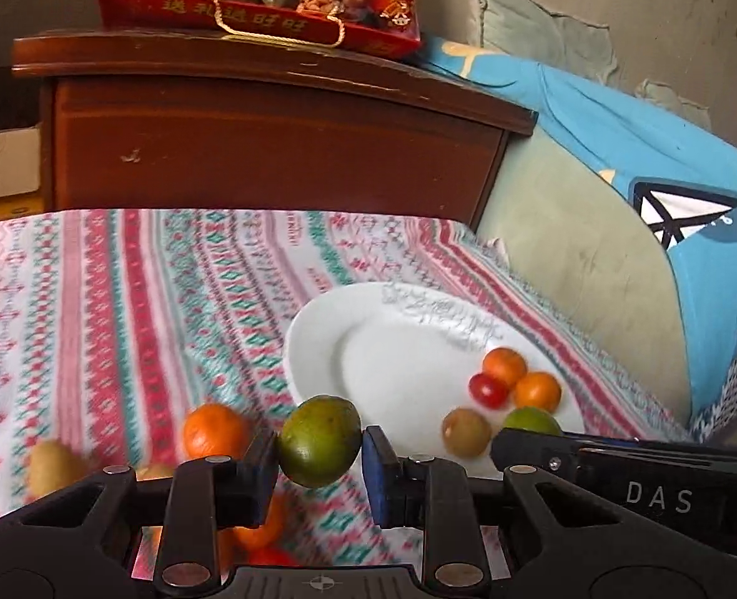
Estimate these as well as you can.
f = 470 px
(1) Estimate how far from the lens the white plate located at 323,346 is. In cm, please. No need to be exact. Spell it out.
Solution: Twenty-nine centimetres
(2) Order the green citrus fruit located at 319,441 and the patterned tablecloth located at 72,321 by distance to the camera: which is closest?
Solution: The green citrus fruit
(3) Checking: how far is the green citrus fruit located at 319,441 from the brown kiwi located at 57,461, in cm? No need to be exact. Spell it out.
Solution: Twelve centimetres
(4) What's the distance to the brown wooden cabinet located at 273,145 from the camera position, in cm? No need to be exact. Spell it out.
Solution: Thirty-seven centimetres
